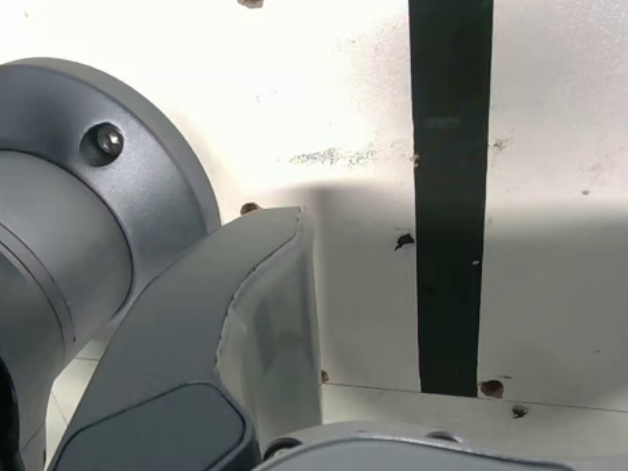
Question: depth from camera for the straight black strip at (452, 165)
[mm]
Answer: 153

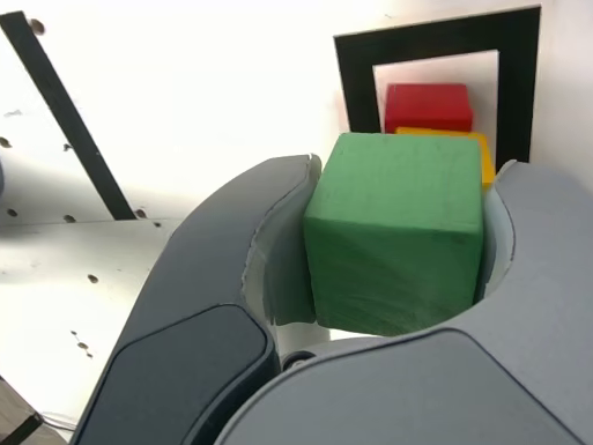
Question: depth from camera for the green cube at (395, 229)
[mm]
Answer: 95

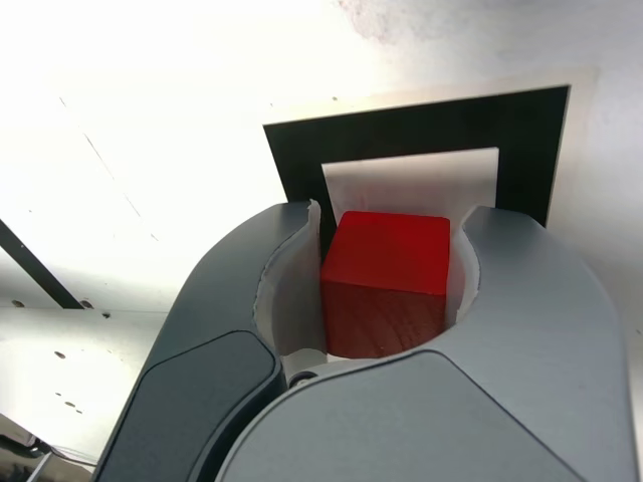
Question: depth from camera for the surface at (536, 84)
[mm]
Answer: 114

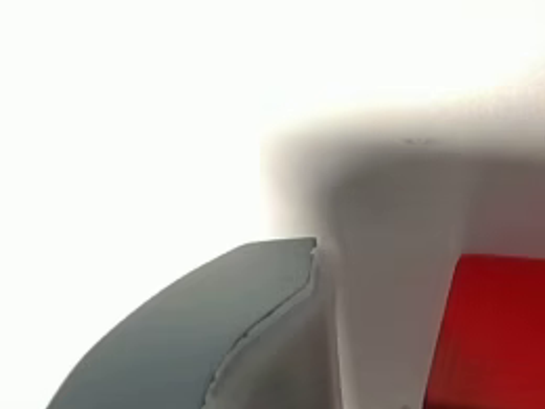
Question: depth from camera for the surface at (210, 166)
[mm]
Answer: 157

